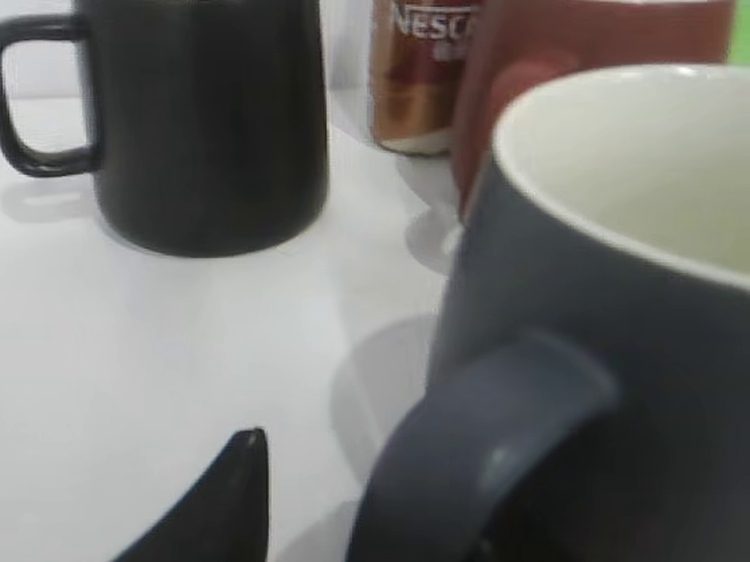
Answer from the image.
remaining end effector advance to the bottle at 422,36: 20.4 centimetres
the bottle at 422,36 L/R of the gripper: right
side offset from the gripper to the handle at 491,399: right by 1.9 centimetres
